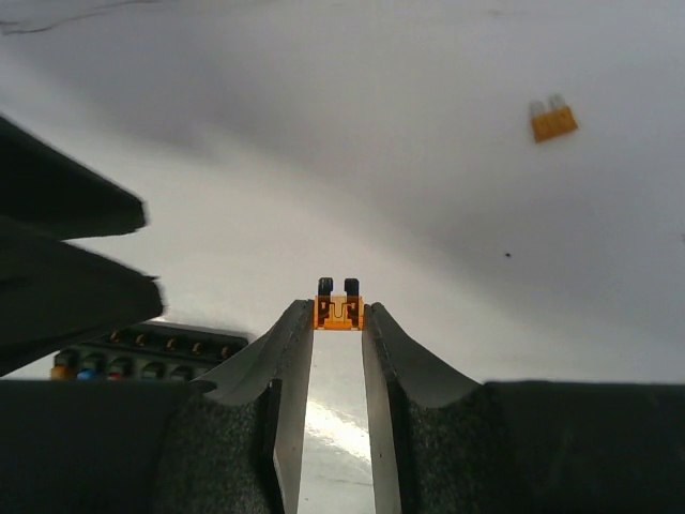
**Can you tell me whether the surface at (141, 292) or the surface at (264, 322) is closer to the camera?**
the surface at (141, 292)

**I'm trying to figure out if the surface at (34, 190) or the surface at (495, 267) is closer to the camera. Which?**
the surface at (34, 190)

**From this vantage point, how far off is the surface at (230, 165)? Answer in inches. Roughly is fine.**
roughly 9 inches

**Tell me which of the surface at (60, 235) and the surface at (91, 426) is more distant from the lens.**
the surface at (60, 235)

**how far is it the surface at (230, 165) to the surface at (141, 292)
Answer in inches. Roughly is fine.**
roughly 5 inches

